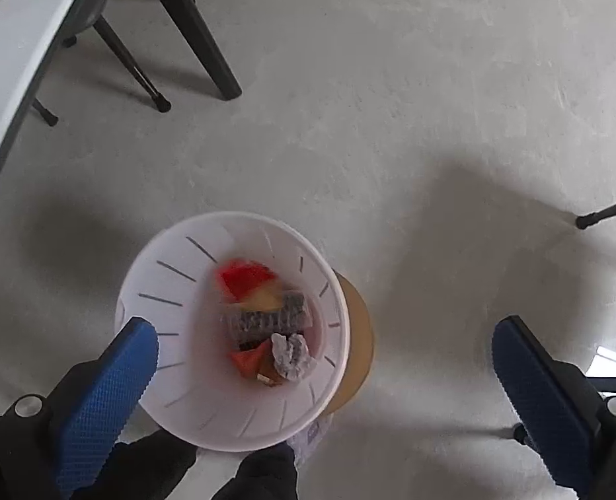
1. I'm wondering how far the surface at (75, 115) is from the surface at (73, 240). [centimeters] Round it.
The segment joining the surface at (73, 240) and the surface at (75, 115) has a length of 41 centimeters.
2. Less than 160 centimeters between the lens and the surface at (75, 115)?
yep
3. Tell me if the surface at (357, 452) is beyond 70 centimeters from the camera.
yep
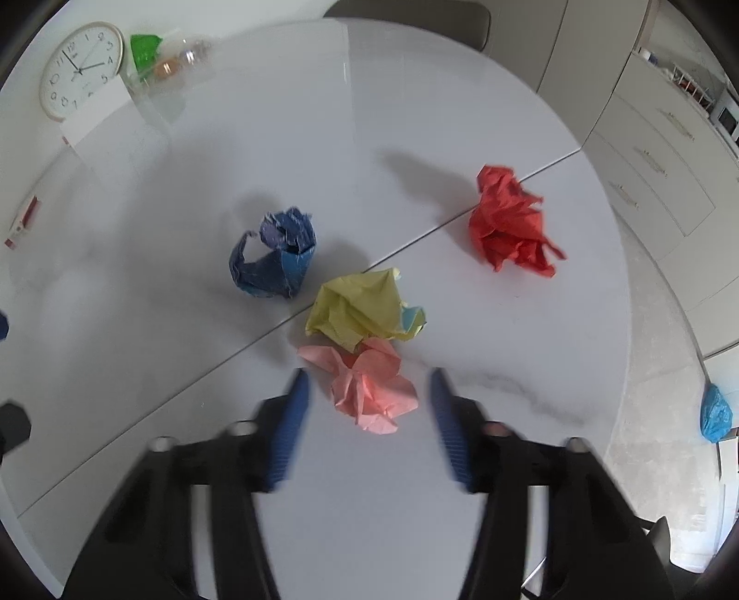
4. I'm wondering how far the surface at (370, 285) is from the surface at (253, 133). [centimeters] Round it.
The segment joining the surface at (253, 133) and the surface at (370, 285) has a length of 21 centimeters.
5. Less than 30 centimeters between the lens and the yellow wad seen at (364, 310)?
yep
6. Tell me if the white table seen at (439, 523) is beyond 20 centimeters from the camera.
nope
